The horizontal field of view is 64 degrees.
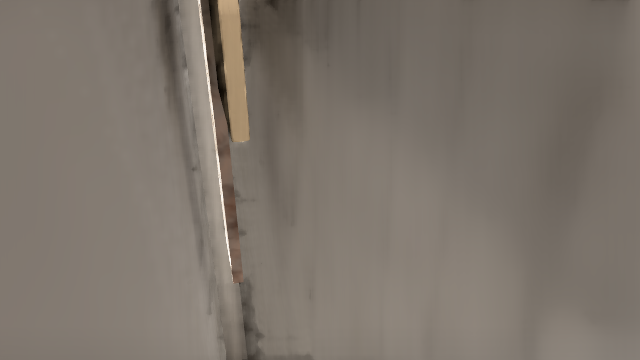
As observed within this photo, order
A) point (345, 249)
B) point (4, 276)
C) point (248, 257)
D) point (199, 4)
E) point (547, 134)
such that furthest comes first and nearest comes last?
point (248, 257) > point (199, 4) > point (345, 249) > point (547, 134) > point (4, 276)

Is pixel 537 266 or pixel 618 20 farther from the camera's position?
pixel 537 266

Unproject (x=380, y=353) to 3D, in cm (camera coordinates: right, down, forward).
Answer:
(3.3, 9.5, 28.0)

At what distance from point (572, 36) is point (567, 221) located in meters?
0.042

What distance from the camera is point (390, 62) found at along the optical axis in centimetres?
21.2

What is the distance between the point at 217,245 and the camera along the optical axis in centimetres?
219.7

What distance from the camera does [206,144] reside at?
1979 millimetres

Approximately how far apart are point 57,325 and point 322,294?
1.208 feet

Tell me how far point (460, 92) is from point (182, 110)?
0.553 m

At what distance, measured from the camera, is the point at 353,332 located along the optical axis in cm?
33.4

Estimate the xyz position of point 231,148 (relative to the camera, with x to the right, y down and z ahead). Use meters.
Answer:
(-0.261, -0.093, 1.504)

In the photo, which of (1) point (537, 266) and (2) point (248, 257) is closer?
(1) point (537, 266)

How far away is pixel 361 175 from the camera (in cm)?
27.3

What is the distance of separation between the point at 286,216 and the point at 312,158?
18.9 centimetres

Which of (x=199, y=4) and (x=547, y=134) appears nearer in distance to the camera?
(x=547, y=134)

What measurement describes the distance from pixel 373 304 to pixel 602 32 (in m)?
0.206

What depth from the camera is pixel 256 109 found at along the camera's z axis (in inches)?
28.54

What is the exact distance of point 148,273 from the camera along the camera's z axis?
14.9 cm

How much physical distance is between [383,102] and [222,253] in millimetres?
2077

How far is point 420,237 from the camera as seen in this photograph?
205 mm

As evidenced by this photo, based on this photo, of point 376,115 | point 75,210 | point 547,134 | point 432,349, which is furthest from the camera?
point 376,115

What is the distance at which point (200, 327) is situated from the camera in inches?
15.88

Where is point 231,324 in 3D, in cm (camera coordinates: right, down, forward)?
(-41.8, 68.3, 241.3)
